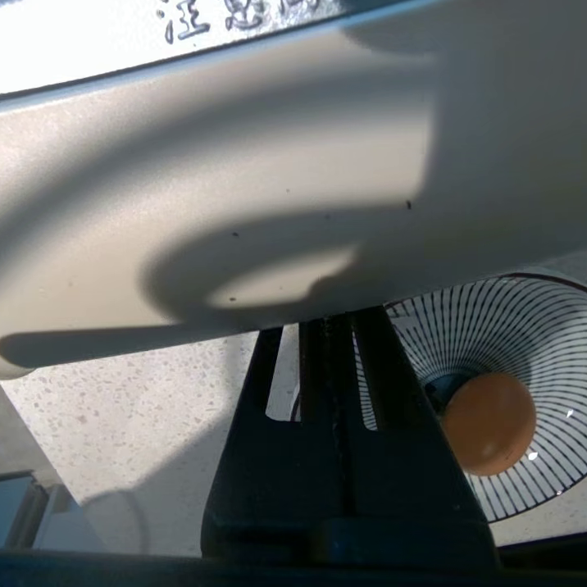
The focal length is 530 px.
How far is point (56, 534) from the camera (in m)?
1.416
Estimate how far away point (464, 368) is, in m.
0.275
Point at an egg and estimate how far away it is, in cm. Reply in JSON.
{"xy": [486, 417], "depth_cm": 26.0}
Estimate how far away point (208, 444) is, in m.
0.316
